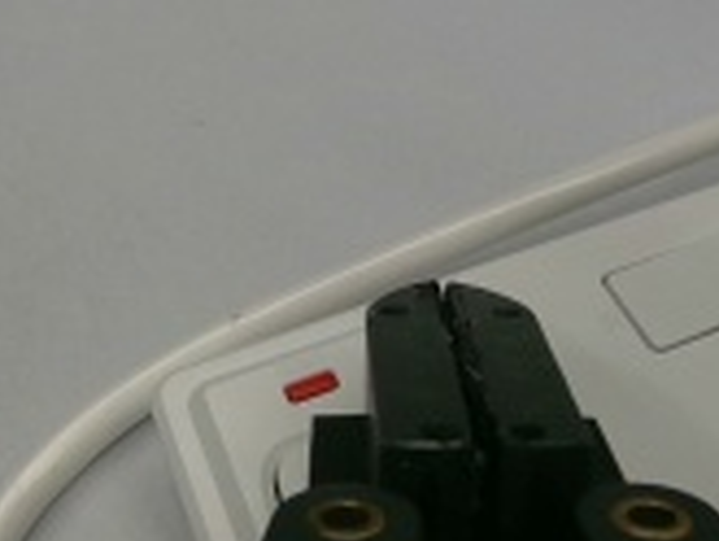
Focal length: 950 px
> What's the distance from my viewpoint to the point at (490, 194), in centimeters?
About 17.2 centimeters.
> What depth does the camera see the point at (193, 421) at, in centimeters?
About 11.7 centimeters.
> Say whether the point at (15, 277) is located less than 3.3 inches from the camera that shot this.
No.
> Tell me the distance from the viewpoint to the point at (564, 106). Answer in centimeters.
About 18.6 centimeters.
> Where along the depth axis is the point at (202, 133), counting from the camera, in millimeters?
About 182 millimeters.
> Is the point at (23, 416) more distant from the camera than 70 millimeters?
Yes.
